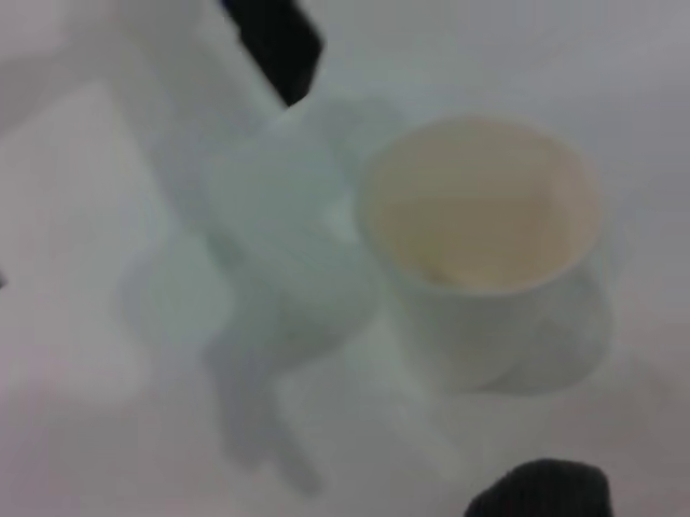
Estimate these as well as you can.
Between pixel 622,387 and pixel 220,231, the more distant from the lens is pixel 220,231.
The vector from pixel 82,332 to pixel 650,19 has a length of 35.2 cm.
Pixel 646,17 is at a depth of 38.6 cm.
